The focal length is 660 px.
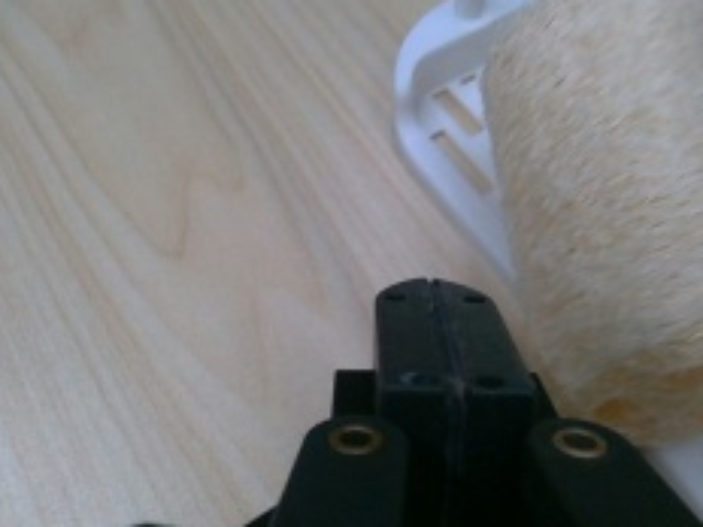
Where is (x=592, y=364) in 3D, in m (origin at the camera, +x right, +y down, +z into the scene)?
(0.039, 0.016, 0.104)

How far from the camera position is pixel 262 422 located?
13.7cm

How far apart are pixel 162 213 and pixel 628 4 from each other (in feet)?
0.364

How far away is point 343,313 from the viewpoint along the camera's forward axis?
0.486 ft

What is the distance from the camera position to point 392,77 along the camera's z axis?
0.181 m

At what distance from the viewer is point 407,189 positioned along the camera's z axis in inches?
6.44

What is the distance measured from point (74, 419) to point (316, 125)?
92mm

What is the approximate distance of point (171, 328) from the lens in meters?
0.148

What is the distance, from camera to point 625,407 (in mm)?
94

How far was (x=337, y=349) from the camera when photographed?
0.144m

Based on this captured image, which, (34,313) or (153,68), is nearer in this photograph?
(34,313)

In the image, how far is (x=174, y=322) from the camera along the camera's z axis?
0.149 metres

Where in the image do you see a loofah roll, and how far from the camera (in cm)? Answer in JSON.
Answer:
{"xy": [646, 207], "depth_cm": 10.3}

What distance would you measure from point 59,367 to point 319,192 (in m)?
0.072

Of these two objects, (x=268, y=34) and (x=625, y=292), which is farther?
(x=268, y=34)

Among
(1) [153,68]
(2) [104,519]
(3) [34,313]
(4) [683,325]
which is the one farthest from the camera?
(1) [153,68]

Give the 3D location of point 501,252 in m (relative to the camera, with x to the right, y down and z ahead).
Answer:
(0.034, -0.002, 0.150)
